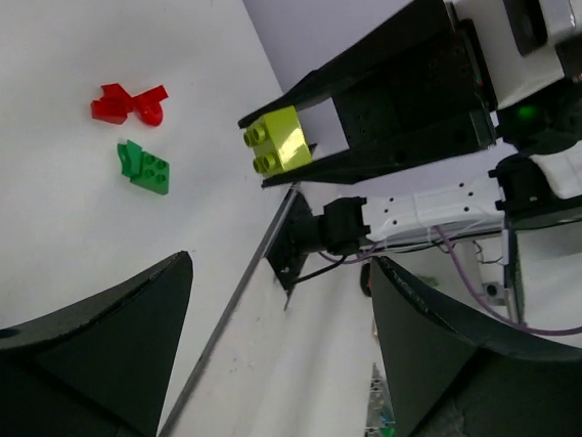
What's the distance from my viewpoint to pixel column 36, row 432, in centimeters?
Depth: 6.8 cm.
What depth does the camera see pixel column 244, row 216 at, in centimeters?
I'd say 60.0 cm.
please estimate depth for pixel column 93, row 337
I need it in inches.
Pixel column 93, row 337 sits about 3.2 in away.
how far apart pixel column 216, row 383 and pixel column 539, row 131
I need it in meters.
I get 0.413 m.
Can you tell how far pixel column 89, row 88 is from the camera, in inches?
Close to 15.4 in.
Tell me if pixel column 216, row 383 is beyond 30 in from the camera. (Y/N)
N
